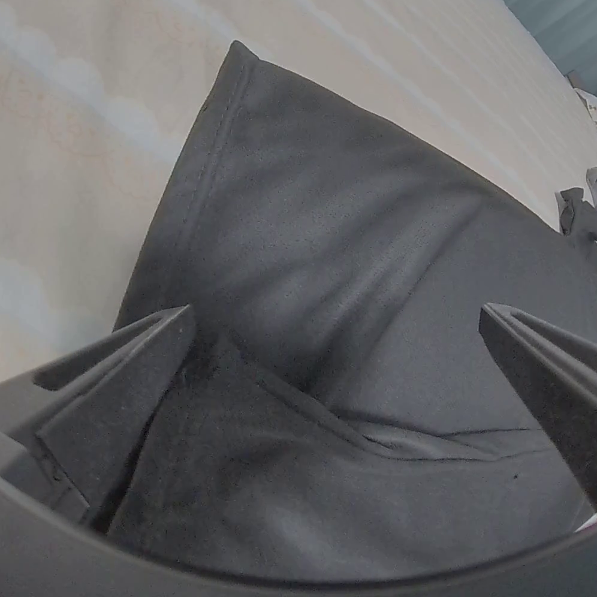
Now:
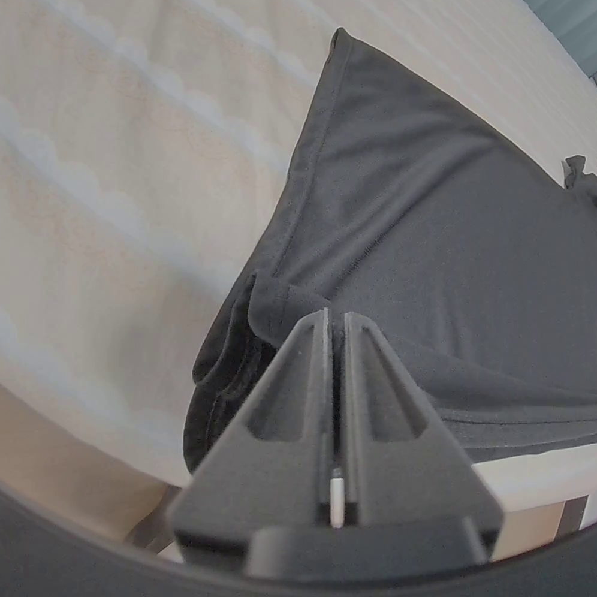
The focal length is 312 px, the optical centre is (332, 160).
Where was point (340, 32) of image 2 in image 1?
[235, 48]
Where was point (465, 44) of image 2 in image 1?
[441, 52]
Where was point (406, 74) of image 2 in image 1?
[349, 115]
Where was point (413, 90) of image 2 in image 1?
[361, 142]
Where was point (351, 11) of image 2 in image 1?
[268, 11]
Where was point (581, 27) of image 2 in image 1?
[560, 23]
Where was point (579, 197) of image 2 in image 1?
[577, 240]
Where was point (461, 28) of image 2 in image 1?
[435, 29]
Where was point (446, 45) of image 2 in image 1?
[416, 54]
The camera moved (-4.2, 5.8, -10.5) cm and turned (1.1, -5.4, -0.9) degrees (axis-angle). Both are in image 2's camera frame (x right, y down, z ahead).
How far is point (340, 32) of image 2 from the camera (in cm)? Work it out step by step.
Match in image 1: (235, 48)
Lens distortion: too large to triangulate
Depth by eye ≈ 26.5 cm
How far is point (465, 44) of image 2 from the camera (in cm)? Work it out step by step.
Match in image 1: (441, 52)
Lens distortion: too large to triangulate
Depth by eye ≈ 42.1 cm
